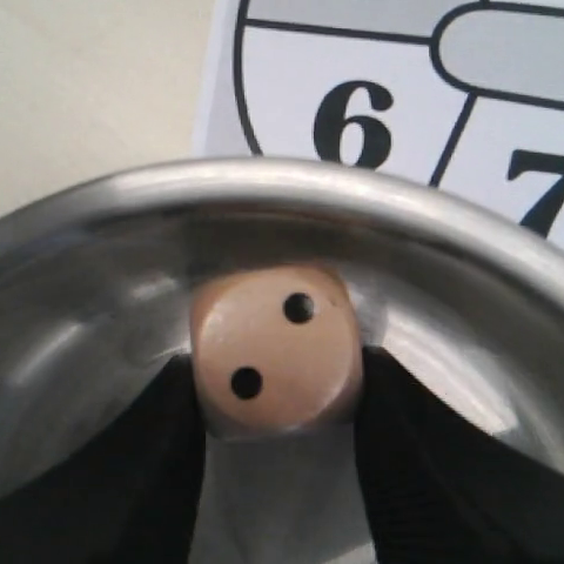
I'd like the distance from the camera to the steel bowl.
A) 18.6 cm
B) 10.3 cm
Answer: B
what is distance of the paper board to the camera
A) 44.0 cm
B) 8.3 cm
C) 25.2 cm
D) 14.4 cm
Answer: D
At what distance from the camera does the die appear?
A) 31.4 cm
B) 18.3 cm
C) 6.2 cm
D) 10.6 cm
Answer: D
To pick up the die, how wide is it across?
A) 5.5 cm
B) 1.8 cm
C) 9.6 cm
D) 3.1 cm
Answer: D
